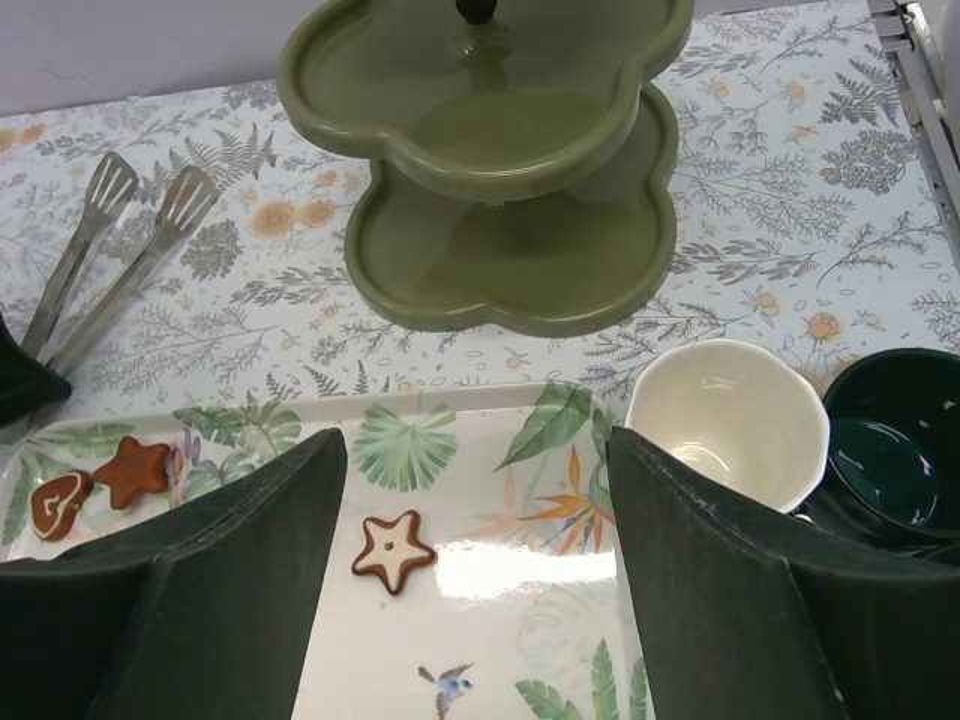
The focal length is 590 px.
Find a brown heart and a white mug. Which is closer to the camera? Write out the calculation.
Brown heart: at (60, 503), depth ≈ 41.5 cm
White mug: at (728, 420), depth ≈ 27.9 cm
Comparison: 27.9 < 41.5
Closer: white mug
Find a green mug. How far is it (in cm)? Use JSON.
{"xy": [893, 443], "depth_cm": 32.7}
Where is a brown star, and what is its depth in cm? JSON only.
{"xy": [132, 470], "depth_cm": 40.4}
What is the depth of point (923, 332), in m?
0.36
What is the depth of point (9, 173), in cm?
61.0
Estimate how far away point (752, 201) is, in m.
0.42
